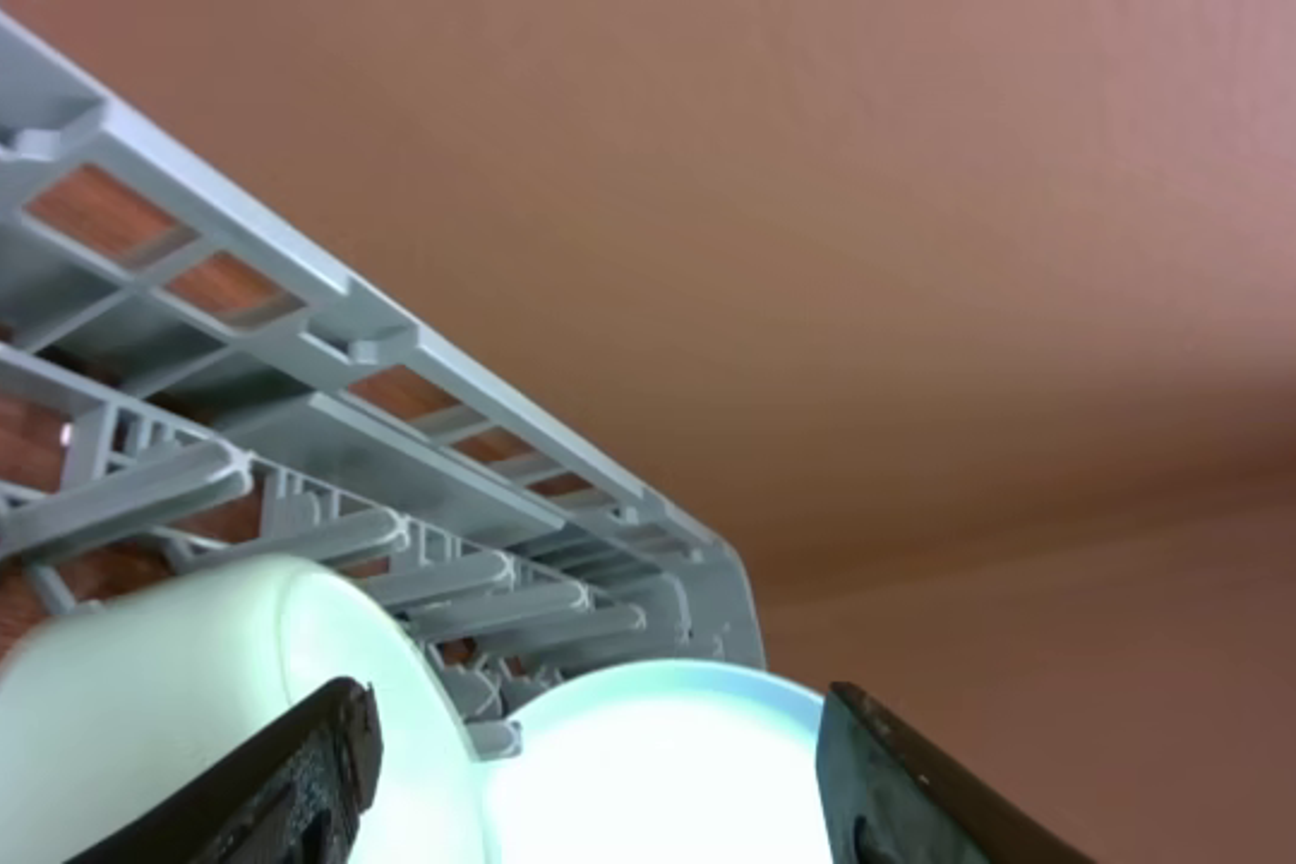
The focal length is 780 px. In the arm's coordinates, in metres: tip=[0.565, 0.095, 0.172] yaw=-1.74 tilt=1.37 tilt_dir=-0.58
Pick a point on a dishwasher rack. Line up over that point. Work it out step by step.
Dishwasher rack: at (193, 267)
Going straight down, the gripper lands at: (29, 807)
Error right in the picture ~ -0.023 m (measured parallel to the ground, though from here the point appears right of the landing spot)
Error up in the picture ~ 0.115 m
Picture right, in the arm's axes = (cos(yaw), sin(yaw)) = (cos(-1.74), sin(-1.74)) = (-0.168, -0.986)
Picture up, in the arm's axes = (-sin(yaw), cos(yaw)) = (0.986, -0.168)
Move = error right * picture right + error up * picture up = -0.023 * (-0.168, -0.986) + 0.115 * (0.986, -0.168) = (0.117, 0.003) m
Goal = tip + move = (0.565, 0.095) + (0.117, 0.003) = (0.682, 0.098) m
Distance to move = sqrt(0.117**2 + 0.003**2) = 0.117 m
Lined up before the move (within 0.02 m)? 0.117 >= 0.02, so no
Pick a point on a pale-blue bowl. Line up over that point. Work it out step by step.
Pale-blue bowl: at (121, 706)
Going straight down, the gripper lands at: (29, 807)
Error right in the picture ~ 0.003 m
Error up in the picture ~ 0.017 m
Picture right, in the arm's axes = (cos(yaw), sin(yaw)) = (cos(-1.74), sin(-1.74)) = (-0.168, -0.986)
Picture up, in the arm's axes = (-sin(yaw), cos(yaw)) = (0.986, -0.168)
Move = error right * picture right + error up * picture up = 0.003 * (-0.168, -0.986) + 0.017 * (0.986, -0.168) = (0.016, -0.006) m
Goal = tip + move = (0.565, 0.095) + (0.016, -0.006) = (0.581, 0.089) m
Distance to move = sqrt(0.016**2 + (-0.006)**2) = 0.017 m
Lined up before the move (within 0.02 m)? 0.017 < 0.02, so yes
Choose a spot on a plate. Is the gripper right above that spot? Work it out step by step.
Plate: at (658, 769)
Going straight down, the gripper lands at: (29, 807)
Error right in the picture ~ 0.177 m
Error up in the picture ~ 0.046 m
Picture right, in the arm's axes = (cos(yaw), sin(yaw)) = (cos(-1.74), sin(-1.74)) = (-0.168, -0.986)
Picture up, in the arm's axes = (-sin(yaw), cos(yaw)) = (0.986, -0.168)
Move = error right * picture right + error up * picture up = 0.177 * (-0.168, -0.986) + 0.046 * (0.986, -0.168) = (0.016, -0.182) m
Goal = tip + move = (0.565, 0.095) + (0.016, -0.182) = (0.581, -0.087) m
Distance to move = sqrt(0.016**2 + (-0.182)**2) = 0.183 m
Lined up (within 0.02 m)? 0.183 >= 0.02, so no
